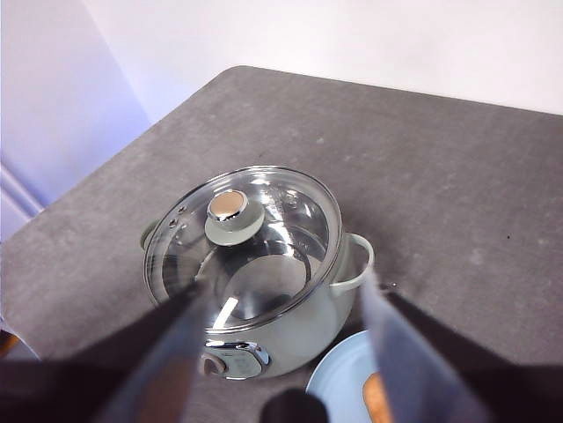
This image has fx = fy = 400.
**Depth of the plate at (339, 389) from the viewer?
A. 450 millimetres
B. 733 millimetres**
A

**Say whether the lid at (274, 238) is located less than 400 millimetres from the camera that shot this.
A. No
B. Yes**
A

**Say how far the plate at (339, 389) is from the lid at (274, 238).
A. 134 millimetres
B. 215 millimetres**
B

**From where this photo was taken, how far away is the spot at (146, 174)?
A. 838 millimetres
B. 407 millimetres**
A

